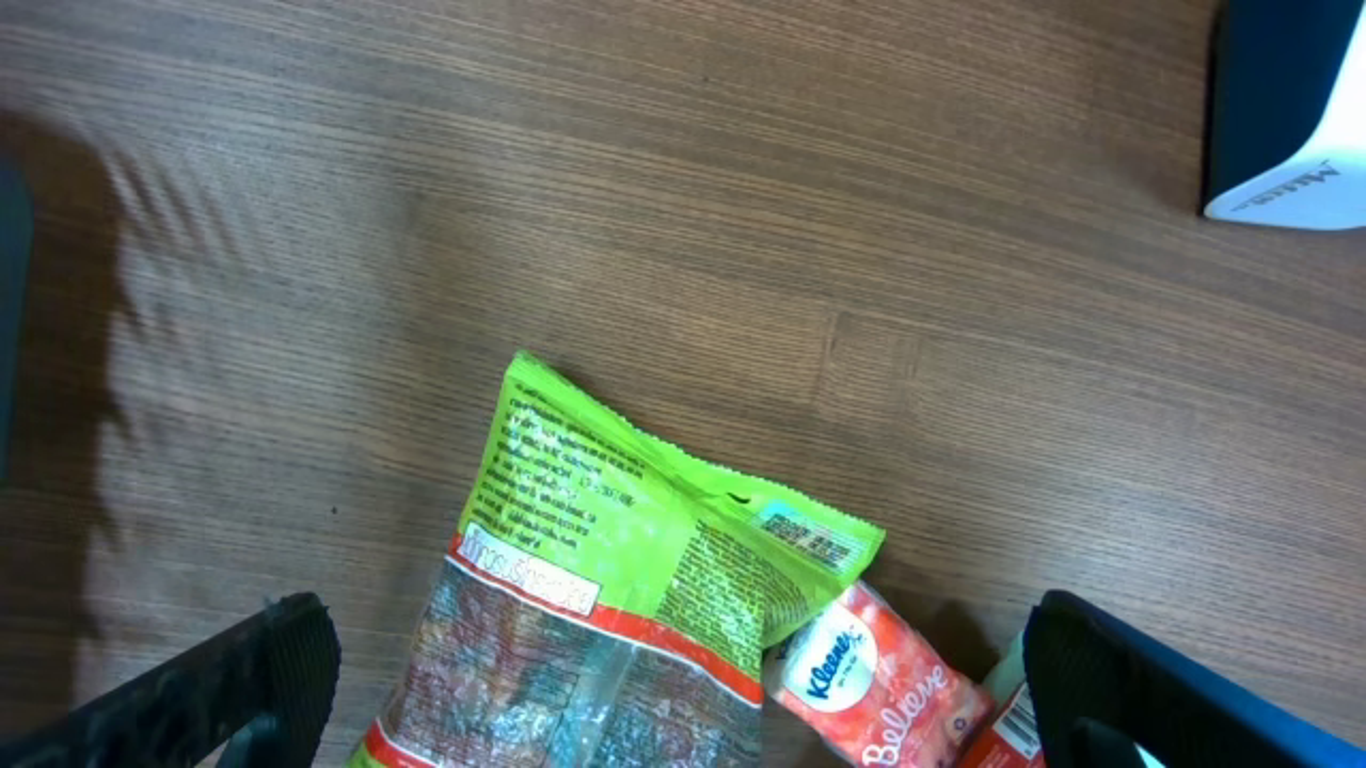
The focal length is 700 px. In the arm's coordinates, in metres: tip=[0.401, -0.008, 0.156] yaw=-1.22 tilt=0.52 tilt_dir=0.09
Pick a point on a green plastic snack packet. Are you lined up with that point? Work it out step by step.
Green plastic snack packet: pixel (643, 562)
Going straight down, the gripper lands at: (621, 506)
Error right in the image ≈ 0.007 m
Error up in the image ≈ -0.018 m
Image right, in the arm's axes = (cos(yaw), sin(yaw)) = (cos(-1.22), sin(-1.22)) = (0.344, -0.939)
Image up, in the arm's axes = (-sin(yaw), cos(yaw)) = (0.939, 0.344)
Move = error right × image right + error up × image up = 0.007 × (0.344, -0.939) + (-0.018) × (0.939, 0.344) = (-0.014, -0.013) m
New position = tip + move = (0.401, -0.008) + (-0.014, -0.013) = (0.387, -0.021) m
Distance to move = √((-0.014)² + (-0.013)²) = 0.019 m
Lined up (within 0.02 m)? 0.019 < 0.02, so yes
